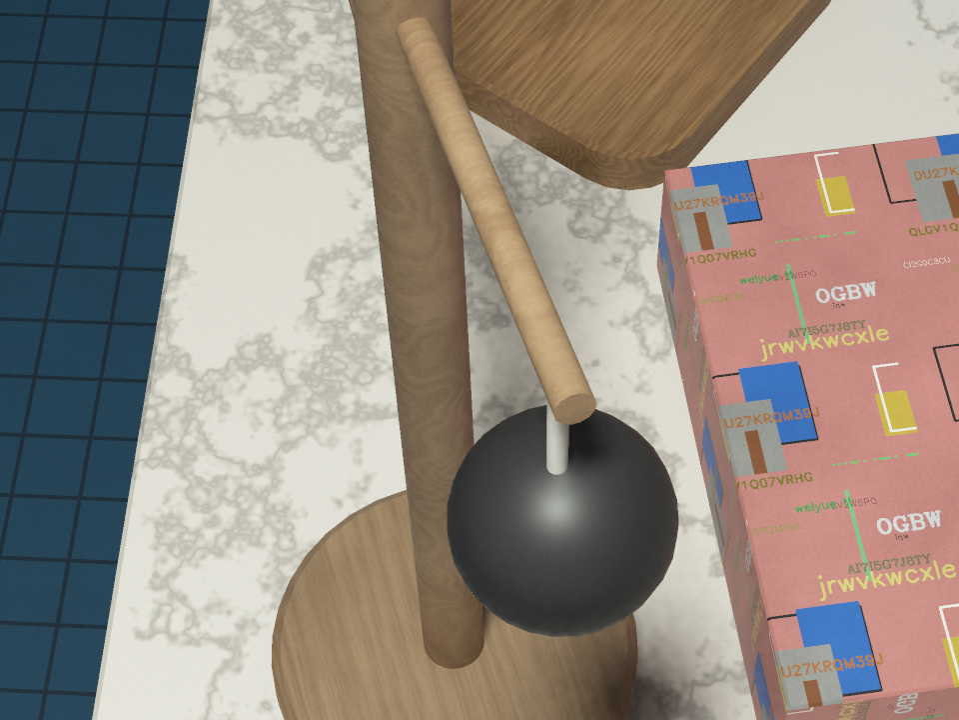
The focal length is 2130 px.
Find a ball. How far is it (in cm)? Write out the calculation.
Location: (562, 524)
Edges: (447, 513), (677, 531)
Size in pixels = sqrt((677 - 447)**2 + (531 - 513)**2) = 231 px
Actual size ~ 3.9 cm
Distance from the camera = focal length * actual size / size in pixels = 2130 * 3.9 / 231 = 36.0 cm
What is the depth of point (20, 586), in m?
1.357
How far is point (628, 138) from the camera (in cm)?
73.2
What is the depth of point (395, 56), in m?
0.384
